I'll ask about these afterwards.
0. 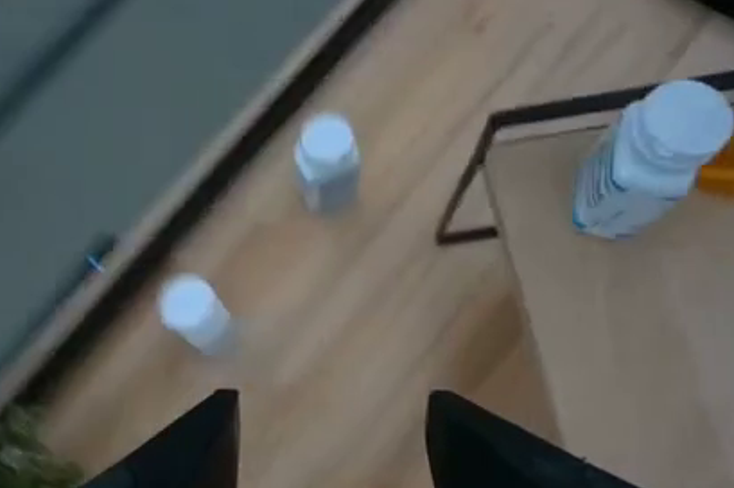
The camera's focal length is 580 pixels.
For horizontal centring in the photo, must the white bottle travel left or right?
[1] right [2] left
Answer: [2] left
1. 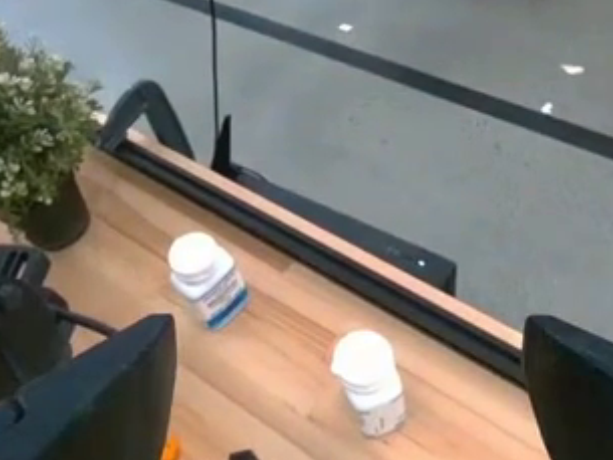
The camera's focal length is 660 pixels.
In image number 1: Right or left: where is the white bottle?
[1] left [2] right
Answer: [1] left
